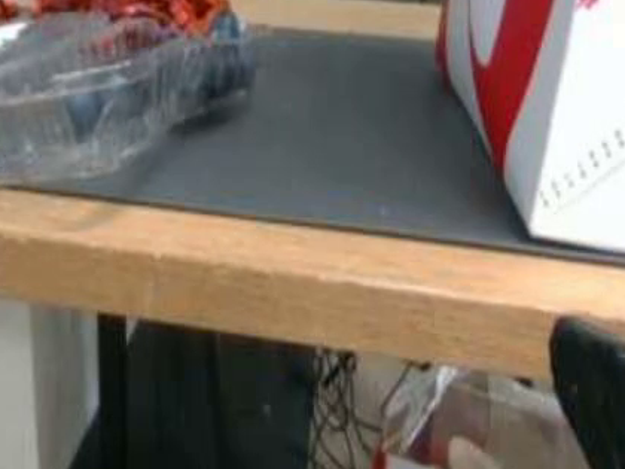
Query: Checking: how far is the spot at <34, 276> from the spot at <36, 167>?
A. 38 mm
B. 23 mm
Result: A. 38 mm
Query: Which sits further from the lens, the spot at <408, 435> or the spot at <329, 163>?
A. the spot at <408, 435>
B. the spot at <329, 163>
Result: A. the spot at <408, 435>
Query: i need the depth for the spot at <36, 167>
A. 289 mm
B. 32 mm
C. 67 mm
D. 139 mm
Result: A. 289 mm
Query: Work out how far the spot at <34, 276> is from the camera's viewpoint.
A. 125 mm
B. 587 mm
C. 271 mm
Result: C. 271 mm
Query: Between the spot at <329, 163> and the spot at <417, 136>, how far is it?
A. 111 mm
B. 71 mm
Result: B. 71 mm
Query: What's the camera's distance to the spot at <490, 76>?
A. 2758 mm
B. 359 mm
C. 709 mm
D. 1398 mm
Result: B. 359 mm
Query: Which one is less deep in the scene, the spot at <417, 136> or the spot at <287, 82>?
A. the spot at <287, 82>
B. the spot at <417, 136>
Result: B. the spot at <417, 136>
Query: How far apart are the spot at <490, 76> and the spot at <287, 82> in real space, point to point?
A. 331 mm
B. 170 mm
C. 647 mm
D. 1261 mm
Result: B. 170 mm
